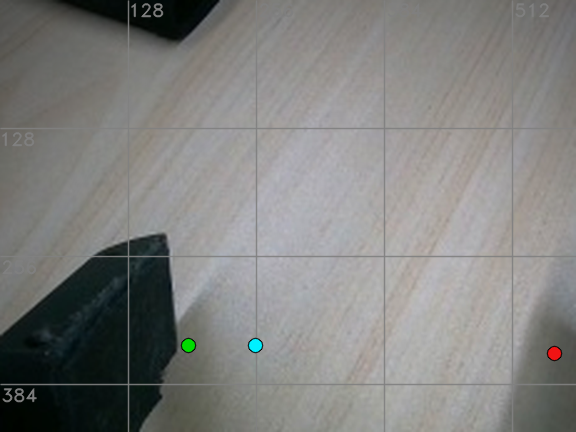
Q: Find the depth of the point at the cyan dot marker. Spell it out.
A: Four inches.
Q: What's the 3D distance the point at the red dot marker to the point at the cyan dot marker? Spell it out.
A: Two inches.
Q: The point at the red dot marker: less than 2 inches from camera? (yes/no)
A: No.
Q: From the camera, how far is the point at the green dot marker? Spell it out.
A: Four inches.
